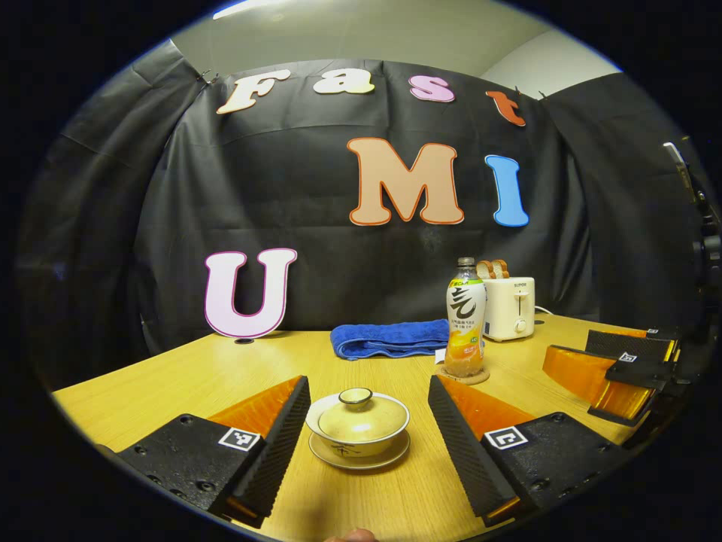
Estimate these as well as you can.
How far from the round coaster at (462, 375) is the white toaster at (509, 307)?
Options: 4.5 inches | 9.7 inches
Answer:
9.7 inches
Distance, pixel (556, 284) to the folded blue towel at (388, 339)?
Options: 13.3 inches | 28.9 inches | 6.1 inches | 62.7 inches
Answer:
28.9 inches
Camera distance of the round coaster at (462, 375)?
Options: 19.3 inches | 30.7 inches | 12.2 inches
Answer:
12.2 inches
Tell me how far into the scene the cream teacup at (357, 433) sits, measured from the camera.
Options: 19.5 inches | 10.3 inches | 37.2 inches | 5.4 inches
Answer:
5.4 inches
